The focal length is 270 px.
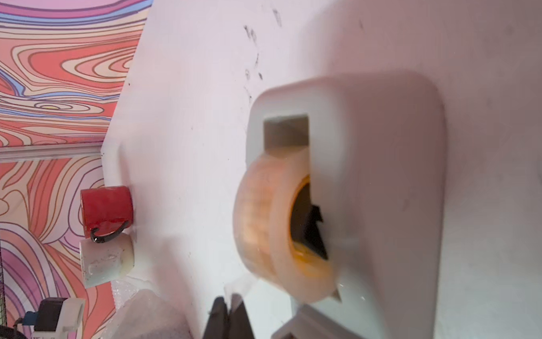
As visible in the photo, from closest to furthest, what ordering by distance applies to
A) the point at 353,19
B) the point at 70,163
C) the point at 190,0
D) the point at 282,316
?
the point at 353,19, the point at 282,316, the point at 190,0, the point at 70,163

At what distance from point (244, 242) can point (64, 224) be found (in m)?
0.913

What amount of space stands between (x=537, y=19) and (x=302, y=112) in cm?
6.9

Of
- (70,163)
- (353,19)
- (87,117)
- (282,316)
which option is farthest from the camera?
(70,163)

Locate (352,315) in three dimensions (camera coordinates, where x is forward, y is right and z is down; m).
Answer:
(0.104, 0.028, 0.049)

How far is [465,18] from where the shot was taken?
0.097 meters

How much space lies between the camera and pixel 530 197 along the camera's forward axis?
0.093m

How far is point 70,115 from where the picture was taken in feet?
2.019

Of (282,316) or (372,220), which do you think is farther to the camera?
(282,316)

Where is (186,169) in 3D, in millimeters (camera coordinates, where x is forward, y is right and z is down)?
(295, -97, -1)

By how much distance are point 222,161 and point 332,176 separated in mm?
162

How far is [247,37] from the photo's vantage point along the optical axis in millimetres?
190

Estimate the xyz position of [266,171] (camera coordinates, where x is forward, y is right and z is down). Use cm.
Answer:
(9.6, -0.2, 0.1)

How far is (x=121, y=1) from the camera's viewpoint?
13.45 inches

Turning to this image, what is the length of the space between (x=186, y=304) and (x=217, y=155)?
0.667ft

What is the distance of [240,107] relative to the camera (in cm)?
20.5

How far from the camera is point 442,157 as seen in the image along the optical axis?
0.343 ft

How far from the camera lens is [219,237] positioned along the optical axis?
0.250 meters

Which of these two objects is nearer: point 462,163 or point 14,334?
point 462,163

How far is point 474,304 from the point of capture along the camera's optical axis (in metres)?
0.108

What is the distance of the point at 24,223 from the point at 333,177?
38.04 inches
